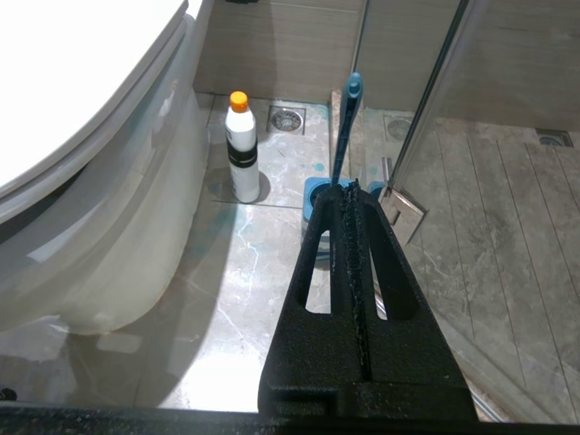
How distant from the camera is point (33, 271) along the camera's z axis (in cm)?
37.4

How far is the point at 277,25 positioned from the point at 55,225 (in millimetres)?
738

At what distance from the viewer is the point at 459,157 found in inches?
16.27

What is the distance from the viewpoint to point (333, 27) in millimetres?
916

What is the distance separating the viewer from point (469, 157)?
0.407 m

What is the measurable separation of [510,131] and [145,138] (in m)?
0.403

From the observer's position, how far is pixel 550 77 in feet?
1.046

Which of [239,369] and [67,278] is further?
[239,369]

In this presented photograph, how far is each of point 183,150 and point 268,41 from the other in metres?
0.375

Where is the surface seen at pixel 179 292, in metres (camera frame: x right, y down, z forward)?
(-0.221, 0.149, 0.788)

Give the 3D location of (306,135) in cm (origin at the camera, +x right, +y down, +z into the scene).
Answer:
(4.5, -22.2, 104.9)

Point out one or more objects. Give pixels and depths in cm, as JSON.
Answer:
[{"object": "round floor drain", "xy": [286, 119], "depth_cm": 107.0}, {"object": "orange cap", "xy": [239, 101], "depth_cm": 70.1}]

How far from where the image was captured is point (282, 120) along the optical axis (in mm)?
1065

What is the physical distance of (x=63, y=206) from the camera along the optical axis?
40.1cm

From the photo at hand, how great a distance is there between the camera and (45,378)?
2.287 feet

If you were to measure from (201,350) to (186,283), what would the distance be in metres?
0.140

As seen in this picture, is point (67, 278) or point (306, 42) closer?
point (67, 278)

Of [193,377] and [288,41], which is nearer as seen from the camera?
[193,377]
